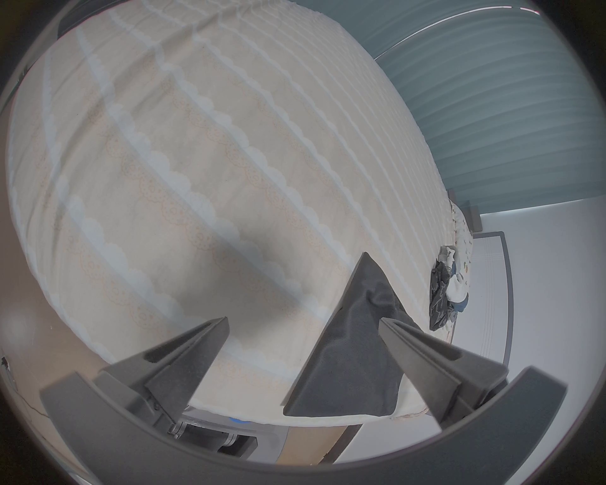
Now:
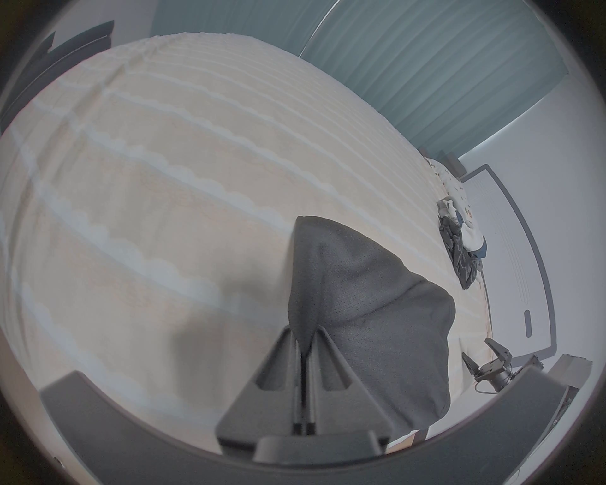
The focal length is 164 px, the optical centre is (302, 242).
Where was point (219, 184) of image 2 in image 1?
[283, 177]
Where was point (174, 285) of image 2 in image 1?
[234, 243]
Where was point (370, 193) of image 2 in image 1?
[386, 221]
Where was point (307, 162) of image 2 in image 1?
[349, 179]
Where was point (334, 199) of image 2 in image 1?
[357, 217]
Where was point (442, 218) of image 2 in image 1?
[439, 262]
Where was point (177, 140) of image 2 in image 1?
[258, 123]
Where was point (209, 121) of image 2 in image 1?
[286, 113]
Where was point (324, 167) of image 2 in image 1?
[360, 187]
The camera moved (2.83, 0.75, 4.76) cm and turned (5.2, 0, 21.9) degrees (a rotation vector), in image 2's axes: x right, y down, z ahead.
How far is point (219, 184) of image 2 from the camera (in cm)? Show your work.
Same point in image 1: (283, 177)
Lens distortion: too large to triangulate
Estimated depth: about 12.6 cm
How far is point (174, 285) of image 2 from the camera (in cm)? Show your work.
Same point in image 1: (234, 243)
Lens distortion: too large to triangulate
Estimated depth: about 8.4 cm
